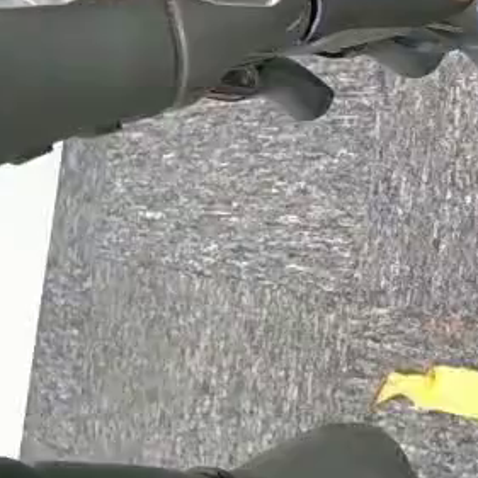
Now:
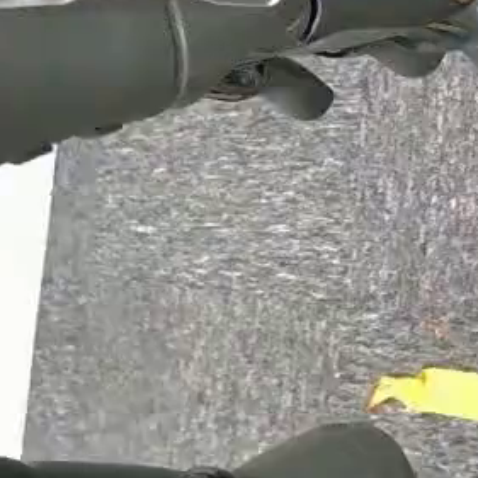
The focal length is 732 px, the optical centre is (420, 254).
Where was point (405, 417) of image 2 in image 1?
[413, 414]
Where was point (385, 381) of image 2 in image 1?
[393, 378]
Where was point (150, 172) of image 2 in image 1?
[160, 157]
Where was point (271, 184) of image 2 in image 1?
[282, 174]
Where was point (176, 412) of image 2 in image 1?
[180, 400]
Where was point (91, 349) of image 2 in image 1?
[95, 334]
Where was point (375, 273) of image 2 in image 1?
[386, 267]
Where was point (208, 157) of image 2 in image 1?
[219, 144]
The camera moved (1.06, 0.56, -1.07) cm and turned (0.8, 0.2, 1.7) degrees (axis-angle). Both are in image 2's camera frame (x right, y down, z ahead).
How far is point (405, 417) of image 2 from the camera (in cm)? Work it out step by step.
In image 1: (413, 414)
Lens distortion: small
With the camera's turn undone = (413, 414) rotated by (-0.8, -0.2, -1.7) degrees = (415, 425)
Disparity in x = 415 - 405 = 10 px
Pixels from centre = 415 - 420 = -5 px
Depth = (focal length × move right - pixels from centre × move ahead) / disparity = (732 × 1.06 - (-5) × (-1.07)) / 10 = (775.92 - 5.35) / 10 = 770.57 / 10 = 77.1 cm
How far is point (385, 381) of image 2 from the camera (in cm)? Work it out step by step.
In image 1: (393, 378)
Lens distortion: small
With the camera's turn undone = (393, 378) rotated by (-0.8, -0.2, -1.7) degrees = (394, 389)
Disparity in x = 394 - 385 = 9 px, too small to triangulate
Estimated depth ≈ 77.4 cm
